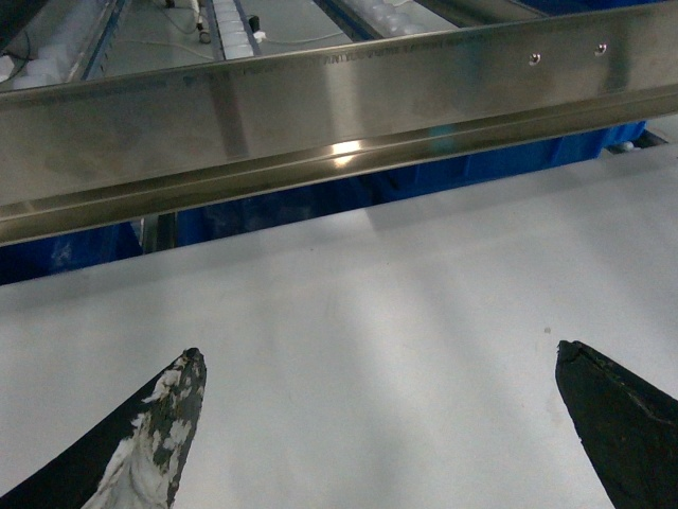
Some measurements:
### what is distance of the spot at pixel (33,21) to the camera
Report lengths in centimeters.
The camera is 46.6 cm from the spot at pixel (33,21).

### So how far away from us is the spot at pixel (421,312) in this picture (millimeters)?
That's 354 mm.

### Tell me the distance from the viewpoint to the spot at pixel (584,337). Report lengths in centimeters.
The depth is 34.4 cm.

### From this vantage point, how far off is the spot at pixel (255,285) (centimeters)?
Close to 36.5 cm.

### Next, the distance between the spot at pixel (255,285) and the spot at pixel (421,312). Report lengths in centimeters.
Approximately 14.1 cm.

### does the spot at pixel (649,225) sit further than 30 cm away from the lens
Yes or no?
yes

